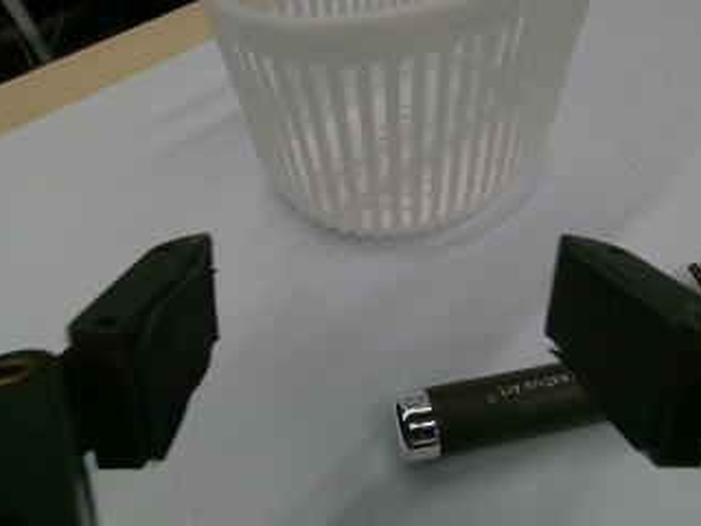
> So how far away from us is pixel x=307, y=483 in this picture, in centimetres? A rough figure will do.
Relative to the camera, pixel x=307, y=483 sits at a depth of 14 cm.
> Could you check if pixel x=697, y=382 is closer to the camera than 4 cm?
no
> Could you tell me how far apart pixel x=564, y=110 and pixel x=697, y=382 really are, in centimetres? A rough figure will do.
The 3D distance between pixel x=564, y=110 and pixel x=697, y=382 comes to 19 cm.
